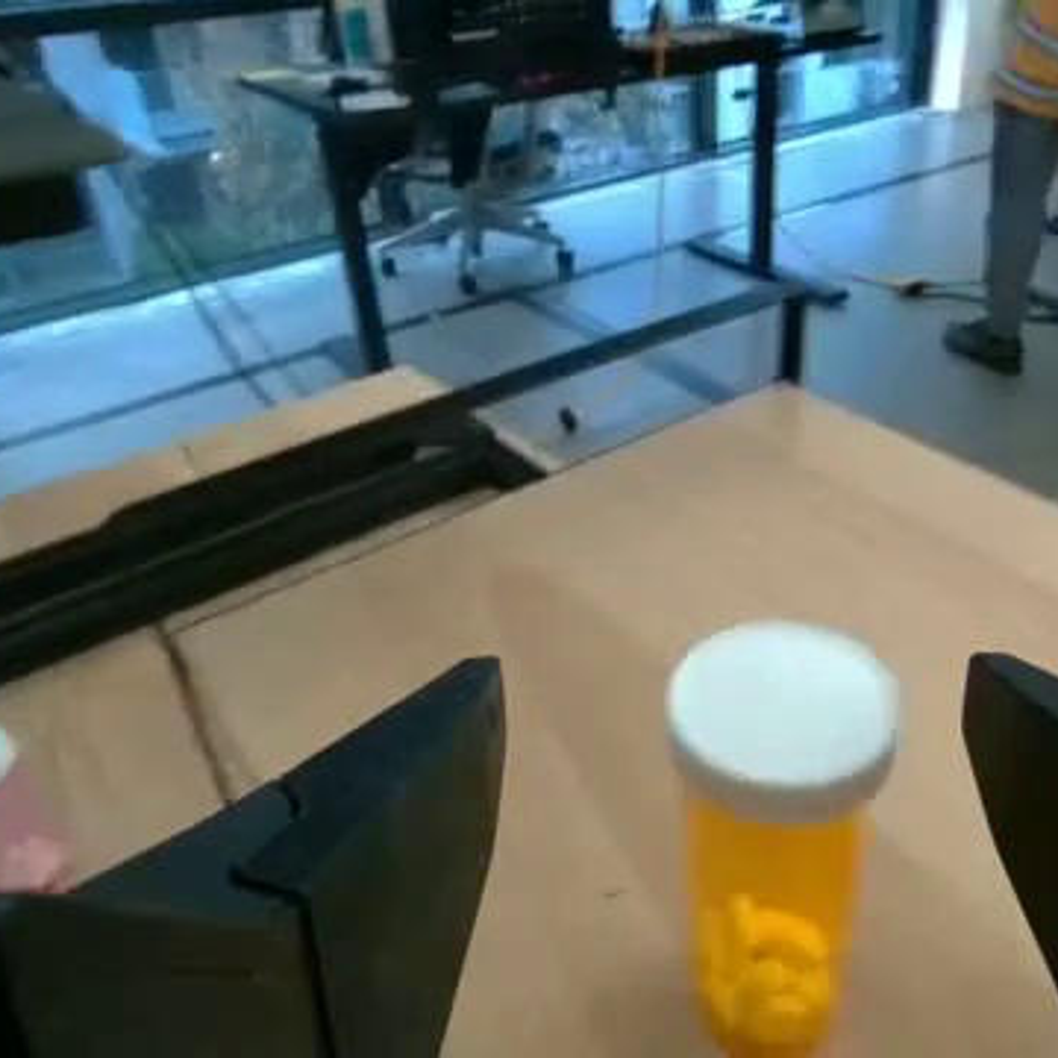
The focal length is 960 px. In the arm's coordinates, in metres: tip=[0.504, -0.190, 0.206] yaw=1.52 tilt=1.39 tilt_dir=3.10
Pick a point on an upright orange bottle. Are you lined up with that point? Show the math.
Upright orange bottle: pixel (774, 833)
Where the gripper would land if lowered vertically: (751, 702)
Gap right in the picture ≈ 0.002 m
Gap up in the picture ≈ -0.008 m
Picture right, in the arm's axes = (cos(yaw), sin(yaw)) = (cos(1.52), sin(1.52)) = (0.051, 0.999)
Picture up, in the arm's axes = (-sin(yaw), cos(yaw)) = (-0.999, 0.051)
Move = gap right × picture right + gap up × picture up = 0.002 × (0.051, 0.999) + (-0.008) × (-0.999, 0.051) = (0.008, 0.002) m
New position = tip + move = (0.504, -0.190) + (0.008, 0.002) = (0.512, -0.188) m
Distance to move = √(0.008² + 0.002²) = 0.008 m
Lined up (within 0.02 m)? 0.008 < 0.02, so yes
